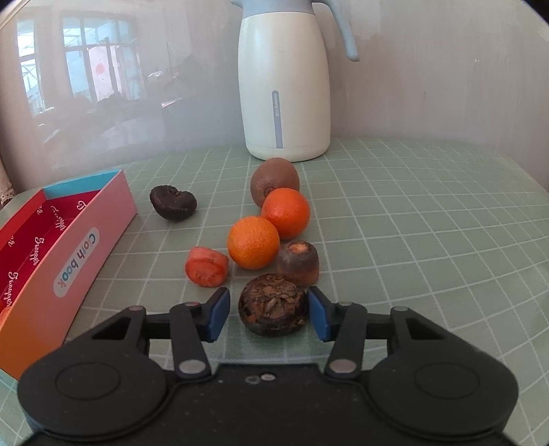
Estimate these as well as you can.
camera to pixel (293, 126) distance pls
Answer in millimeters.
Maybe 302mm.
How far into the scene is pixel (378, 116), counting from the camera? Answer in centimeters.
Close to 40cm.
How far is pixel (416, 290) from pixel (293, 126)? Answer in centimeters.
My estimate is 24cm.
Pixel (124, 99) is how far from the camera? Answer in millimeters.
About 383mm.
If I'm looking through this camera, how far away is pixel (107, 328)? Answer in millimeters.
Roughly 71mm from the viewpoint.
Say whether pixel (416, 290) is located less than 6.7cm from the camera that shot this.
no
